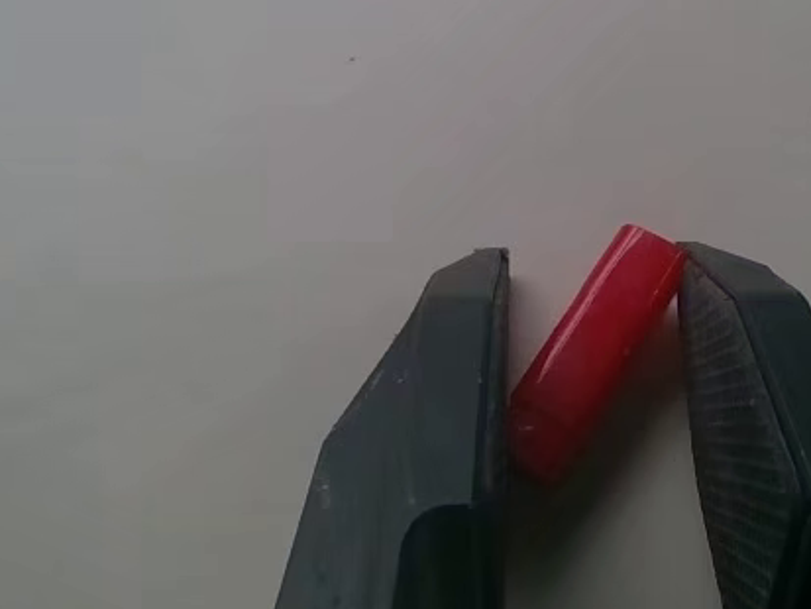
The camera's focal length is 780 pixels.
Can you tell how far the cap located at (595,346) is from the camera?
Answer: about 8.9 cm
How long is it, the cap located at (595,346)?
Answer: about 3.2 cm
